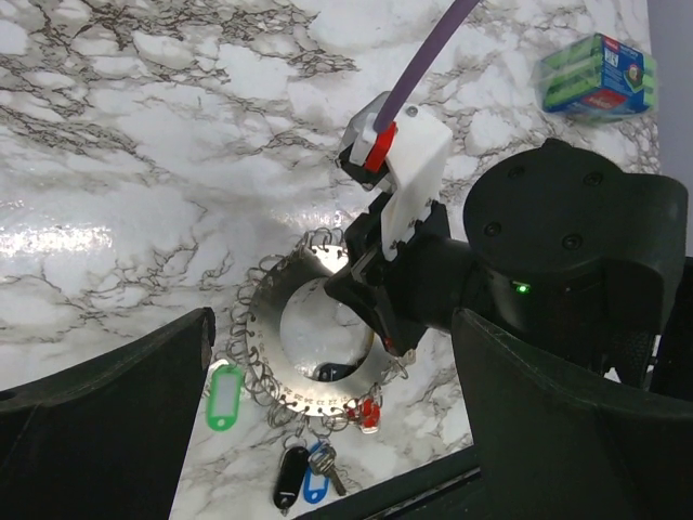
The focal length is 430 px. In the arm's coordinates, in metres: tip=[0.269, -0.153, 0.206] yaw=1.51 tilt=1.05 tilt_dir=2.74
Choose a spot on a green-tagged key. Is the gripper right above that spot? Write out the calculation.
Green-tagged key: pixel (227, 378)
Going straight down, the gripper lands at: (210, 310)
Error right in the picture ≈ 0.014 m
Error up in the picture ≈ -0.051 m
Picture right, in the arm's axes = (cos(yaw), sin(yaw)) = (cos(1.51), sin(1.51)) = (0.061, 0.998)
Picture up, in the arm's axes = (-sin(yaw), cos(yaw)) = (-0.998, 0.061)
Move = error right · picture right + error up · picture up = 0.014 · (0.061, 0.998) + (-0.051) · (-0.998, 0.061) = (0.052, 0.011) m
New position = tip + move = (0.269, -0.153) + (0.052, 0.011) = (0.321, -0.142) m
Length of the move = √(0.052² + 0.011²) = 0.053 m
Lined up (within 0.02 m)? 0.053 ≥ 0.02, so no
